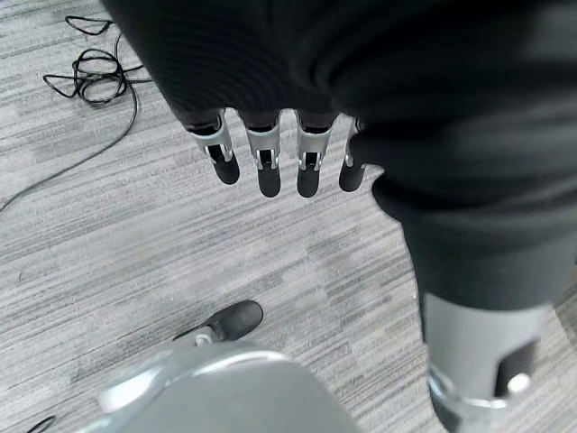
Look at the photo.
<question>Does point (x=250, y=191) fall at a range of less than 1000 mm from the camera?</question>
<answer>yes</answer>
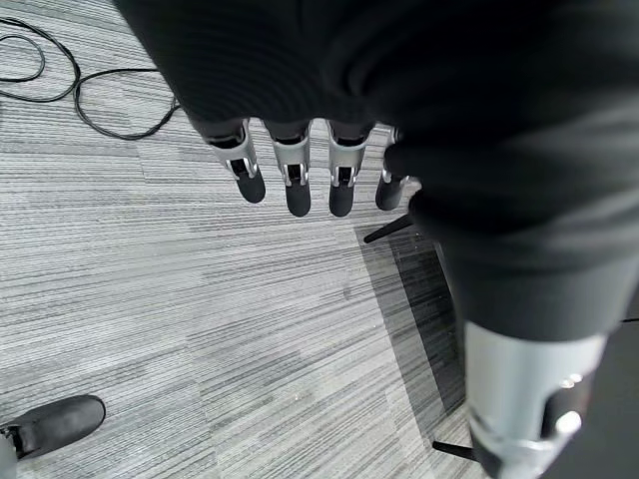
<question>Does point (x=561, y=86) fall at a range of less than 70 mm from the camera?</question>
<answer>yes</answer>
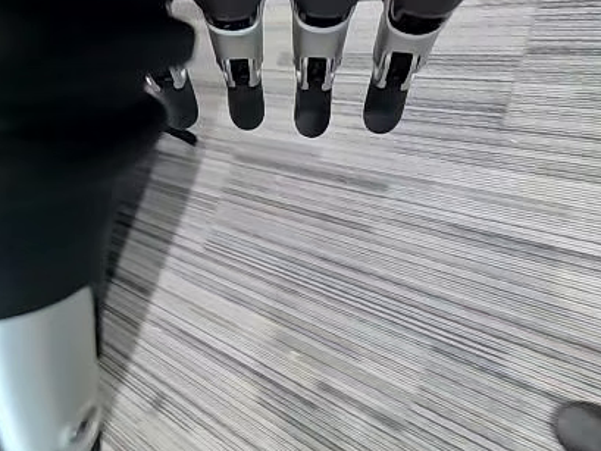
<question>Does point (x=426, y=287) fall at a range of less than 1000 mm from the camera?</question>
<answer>yes</answer>
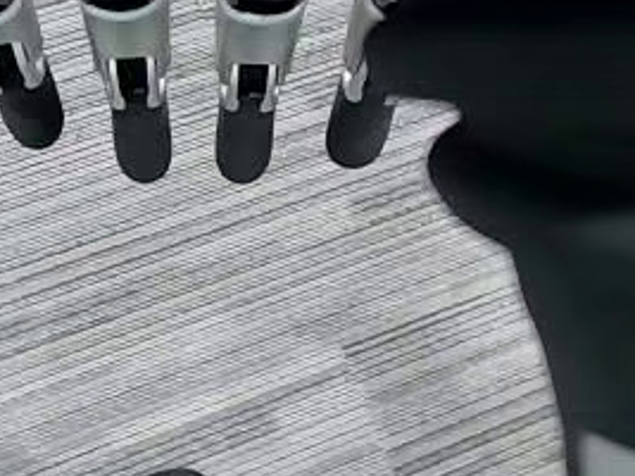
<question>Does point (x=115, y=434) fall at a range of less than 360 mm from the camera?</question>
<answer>no</answer>
